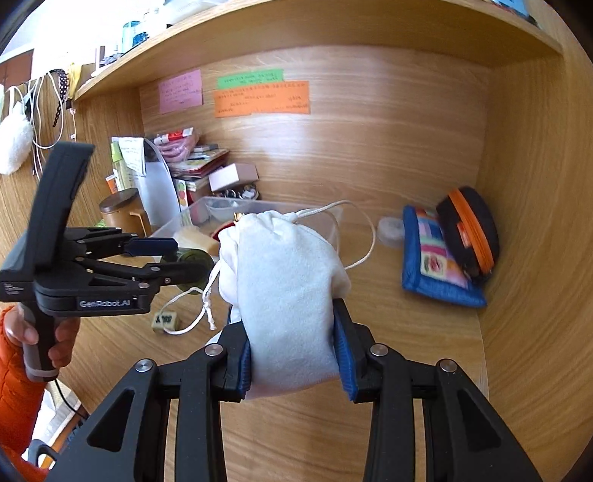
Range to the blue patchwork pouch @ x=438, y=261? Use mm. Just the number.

264

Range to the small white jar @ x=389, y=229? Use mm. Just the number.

394

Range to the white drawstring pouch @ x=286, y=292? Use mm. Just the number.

89

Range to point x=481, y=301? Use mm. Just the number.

228

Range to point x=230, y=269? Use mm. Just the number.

114

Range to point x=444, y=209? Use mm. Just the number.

309

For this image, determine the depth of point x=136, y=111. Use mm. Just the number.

456

